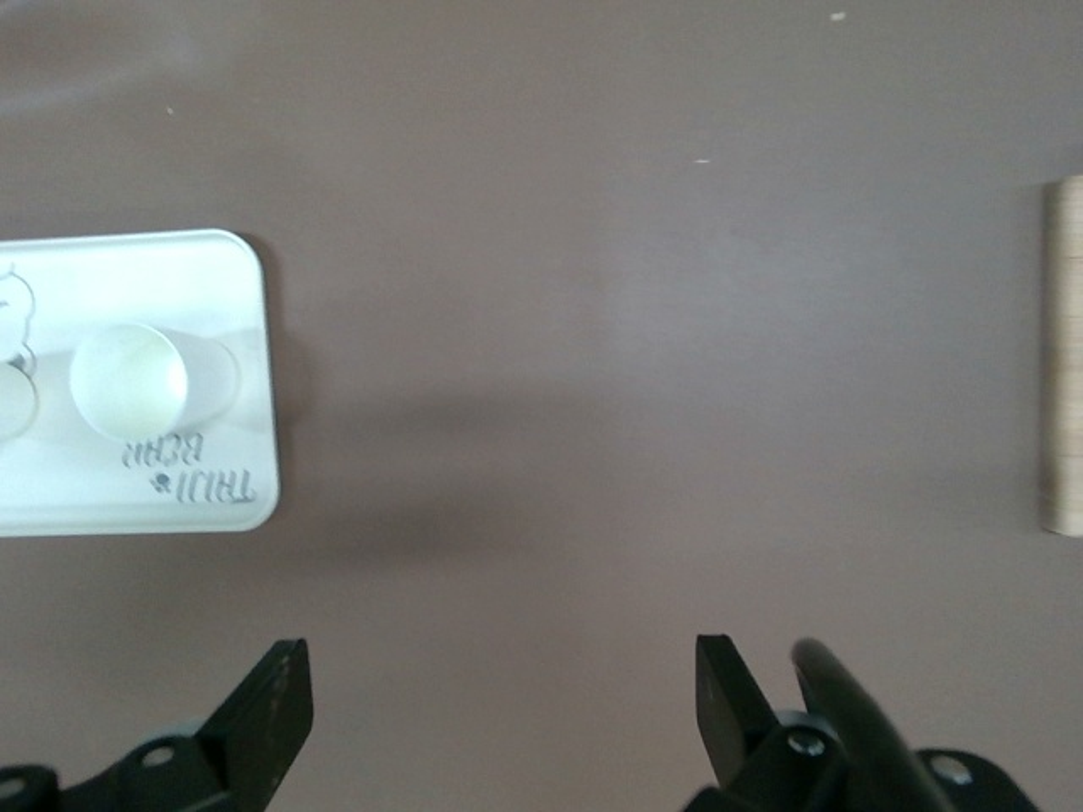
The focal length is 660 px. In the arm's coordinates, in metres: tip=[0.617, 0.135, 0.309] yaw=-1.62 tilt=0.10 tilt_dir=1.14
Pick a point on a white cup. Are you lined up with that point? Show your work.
White cup: pixel (144, 381)
Going straight down, the gripper lands at: (567, 457)
Error right in the image ≈ -0.288 m
Error up in the image ≈ 0.058 m
Image right, in the arm's axes = (cos(yaw), sin(yaw)) = (cos(-1.62), sin(-1.62)) = (-0.049, -0.999)
Image up, in the arm's axes = (-sin(yaw), cos(yaw)) = (0.999, -0.049)
Move = error right × image right + error up × image up = -0.288 × (-0.049, -0.999) + 0.058 × (0.999, -0.049) = (0.072, 0.285) m
New position = tip + move = (0.617, 0.135) + (0.072, 0.285) = (0.689, 0.420) m
Length of the move = √(0.072² + 0.285²) = 0.294 m
Lined up (within 0.02 m)? 0.294 ≥ 0.02, so no
